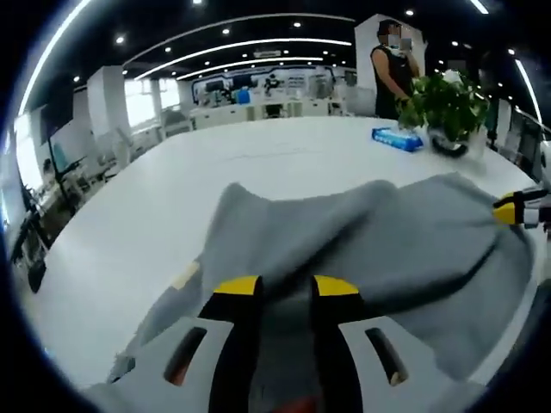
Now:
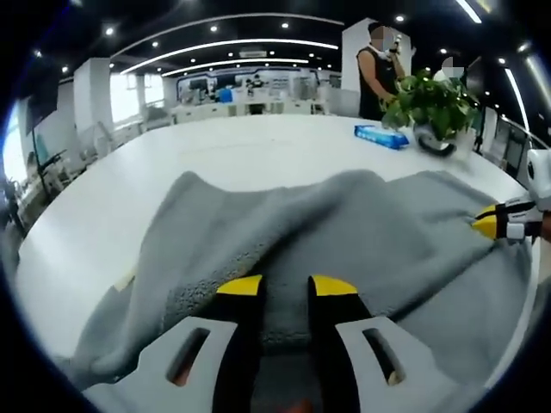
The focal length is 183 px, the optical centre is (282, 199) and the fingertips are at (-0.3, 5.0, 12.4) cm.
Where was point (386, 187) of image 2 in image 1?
[401, 193]
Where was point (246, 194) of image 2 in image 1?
[286, 203]
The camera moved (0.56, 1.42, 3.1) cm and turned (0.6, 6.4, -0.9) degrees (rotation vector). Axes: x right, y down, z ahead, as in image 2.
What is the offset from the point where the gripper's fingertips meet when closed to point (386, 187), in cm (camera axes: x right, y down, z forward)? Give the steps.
In image 1: (401, 193)
Lens distortion: too large to triangulate
Depth ≈ 18.9 cm
Right of the camera ≈ 12.1 cm
Down from the camera ≈ -1.4 cm
Offset = (right, down, depth) - fingertips = (12.1, -1.4, 18.9) - (-0.3, 5.0, 12.4) = (12.4, -6.4, 6.5) cm
Is that point where the fingertips would close? no
